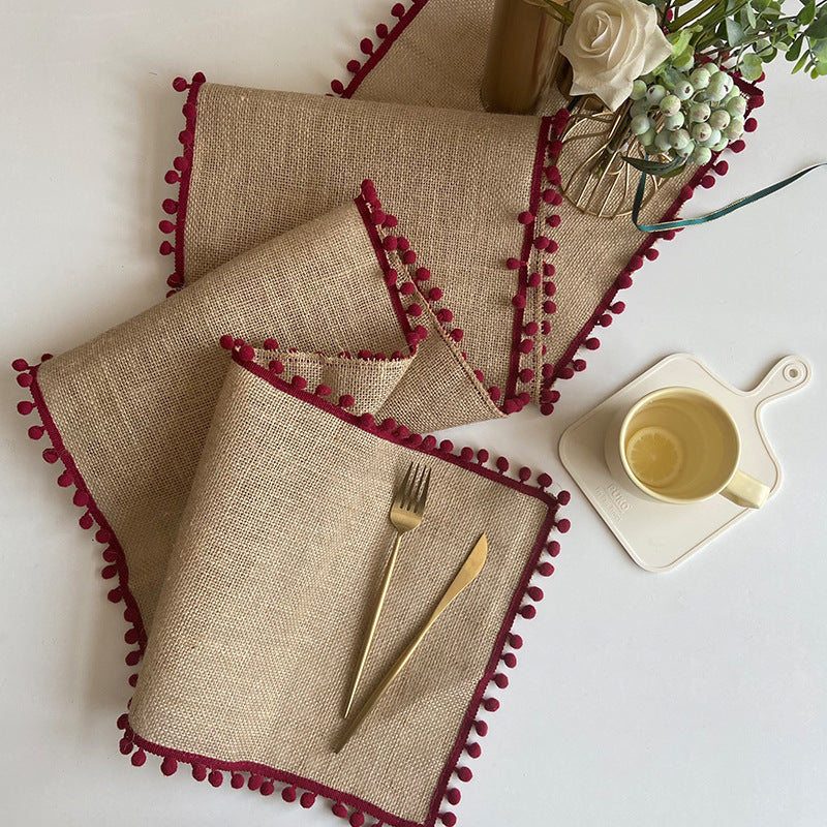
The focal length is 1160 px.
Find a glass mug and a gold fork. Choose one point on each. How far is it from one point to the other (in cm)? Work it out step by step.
Glass mug: at (679, 451), depth ≈ 90.9 cm
Gold fork: at (402, 524), depth ≈ 90.5 cm
Offset in the image plane ≈ 22.5 cm
Depth offset = 90.9 - 90.5 = 0.4 cm
Straight-line distance = √(offset in the image plane² + depth offset²) = √(22.5² + 0.4²) = 22.5 cm
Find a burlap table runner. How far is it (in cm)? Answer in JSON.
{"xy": [179, 387], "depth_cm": 87.1}
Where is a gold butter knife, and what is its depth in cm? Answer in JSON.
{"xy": [405, 656], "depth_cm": 89.9}
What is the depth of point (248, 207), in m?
0.918
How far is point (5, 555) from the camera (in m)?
0.909
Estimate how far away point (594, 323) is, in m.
0.944
